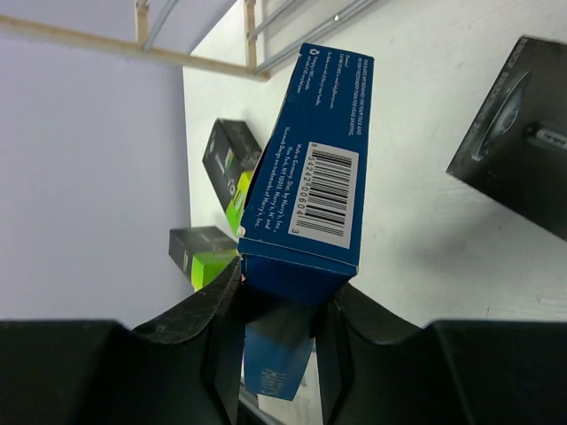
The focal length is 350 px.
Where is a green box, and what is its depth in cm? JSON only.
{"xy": [201, 251], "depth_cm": 59.6}
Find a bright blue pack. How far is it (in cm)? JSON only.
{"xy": [302, 220], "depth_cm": 9.6}
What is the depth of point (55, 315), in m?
0.735
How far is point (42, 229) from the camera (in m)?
0.726
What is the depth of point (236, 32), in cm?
63.2
